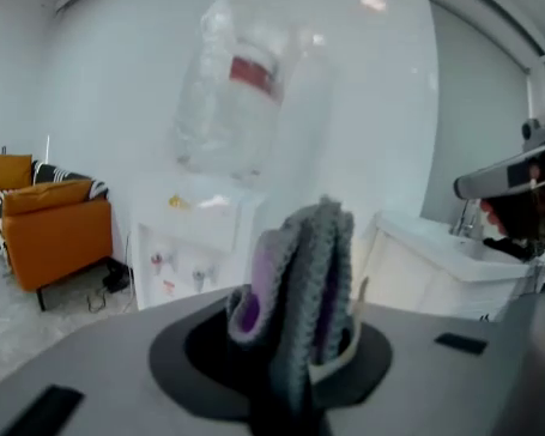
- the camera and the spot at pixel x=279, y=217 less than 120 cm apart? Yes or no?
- Yes
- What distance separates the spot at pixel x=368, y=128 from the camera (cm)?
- 72.6 cm from the camera.
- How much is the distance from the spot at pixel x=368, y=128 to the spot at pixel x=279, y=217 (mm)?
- That's roughly 604 mm.
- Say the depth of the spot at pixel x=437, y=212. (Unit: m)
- Maybe 0.805 m.
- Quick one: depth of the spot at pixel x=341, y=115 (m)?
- Close to 0.726 m.
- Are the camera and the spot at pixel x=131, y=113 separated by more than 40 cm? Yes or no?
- Yes
